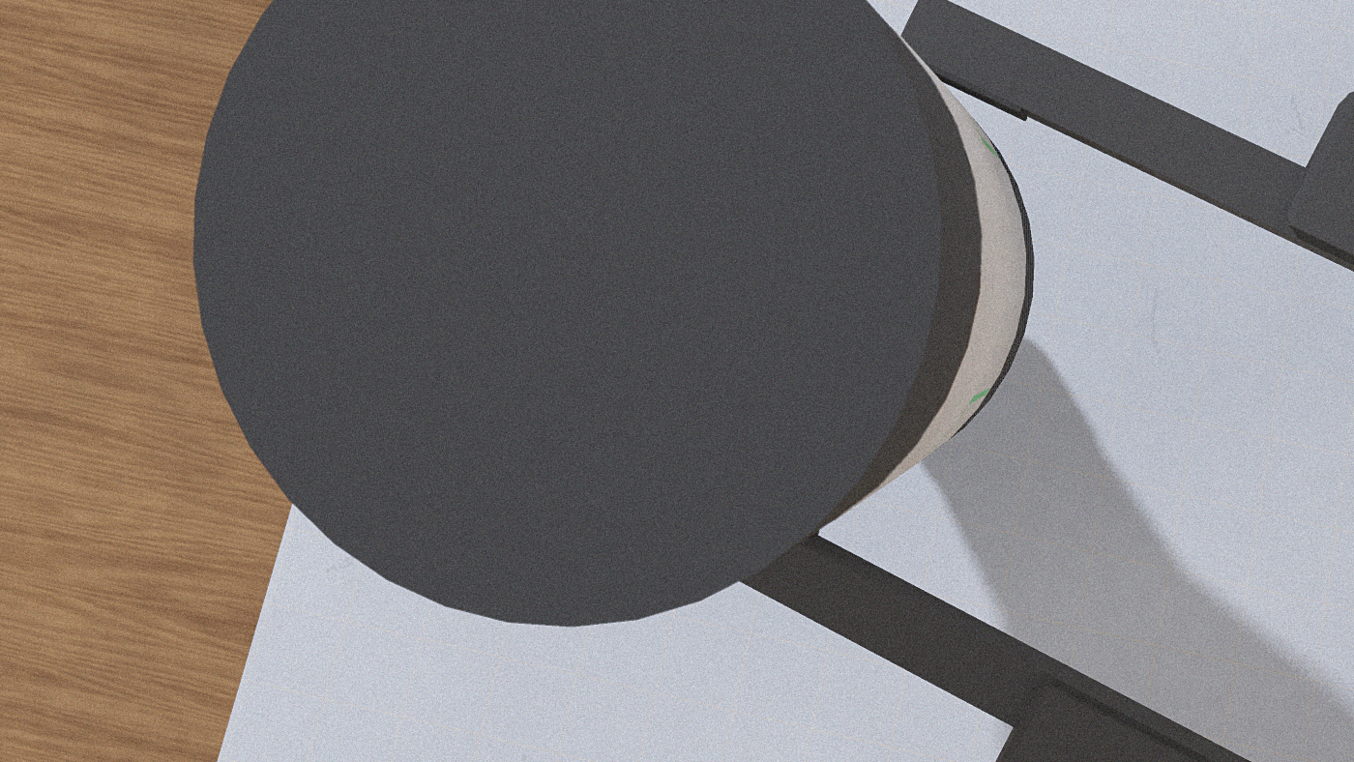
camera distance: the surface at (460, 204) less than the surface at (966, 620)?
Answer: yes
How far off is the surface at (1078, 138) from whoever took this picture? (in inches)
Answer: 10.6
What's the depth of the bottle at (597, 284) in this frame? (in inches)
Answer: 6.4
